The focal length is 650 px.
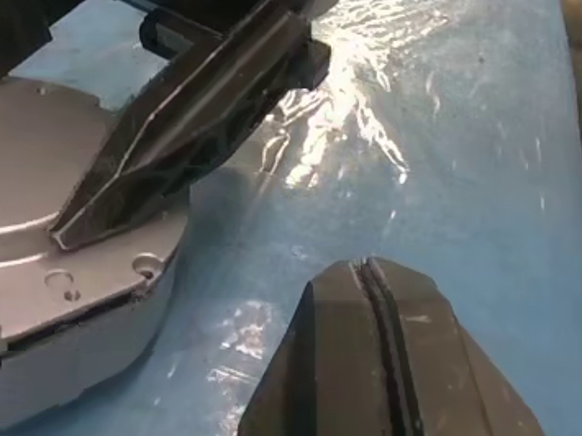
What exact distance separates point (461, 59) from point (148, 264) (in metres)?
0.225

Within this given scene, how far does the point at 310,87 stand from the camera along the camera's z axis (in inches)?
6.11

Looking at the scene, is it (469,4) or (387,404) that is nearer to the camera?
(387,404)

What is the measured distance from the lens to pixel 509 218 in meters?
0.230

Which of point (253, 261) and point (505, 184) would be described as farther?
point (505, 184)

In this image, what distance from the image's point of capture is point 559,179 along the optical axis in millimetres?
254

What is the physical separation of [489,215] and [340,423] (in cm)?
18.0

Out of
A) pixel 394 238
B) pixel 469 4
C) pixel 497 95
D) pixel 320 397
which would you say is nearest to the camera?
pixel 320 397

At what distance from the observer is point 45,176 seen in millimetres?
131

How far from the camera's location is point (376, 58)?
0.953 ft

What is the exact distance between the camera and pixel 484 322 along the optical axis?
0.193 metres

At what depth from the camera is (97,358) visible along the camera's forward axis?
0.129 metres

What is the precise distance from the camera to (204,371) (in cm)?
15.8

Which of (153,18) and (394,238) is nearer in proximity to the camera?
(153,18)

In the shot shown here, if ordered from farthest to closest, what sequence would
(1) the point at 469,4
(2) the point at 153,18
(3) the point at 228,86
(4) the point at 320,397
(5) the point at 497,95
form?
(1) the point at 469,4, (5) the point at 497,95, (2) the point at 153,18, (3) the point at 228,86, (4) the point at 320,397

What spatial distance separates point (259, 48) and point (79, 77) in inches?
4.61

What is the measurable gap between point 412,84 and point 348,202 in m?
0.090

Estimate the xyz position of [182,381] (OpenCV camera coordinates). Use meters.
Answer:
(-0.026, 0.039, 0.155)

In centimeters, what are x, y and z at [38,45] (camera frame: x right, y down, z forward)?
(-6.5, -4.5, 16.7)

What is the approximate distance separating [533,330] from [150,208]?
12.6cm

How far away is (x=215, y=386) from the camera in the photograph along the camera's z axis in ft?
0.512

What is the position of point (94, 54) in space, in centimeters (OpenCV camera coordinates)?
(-7.3, -6.1, 24.1)
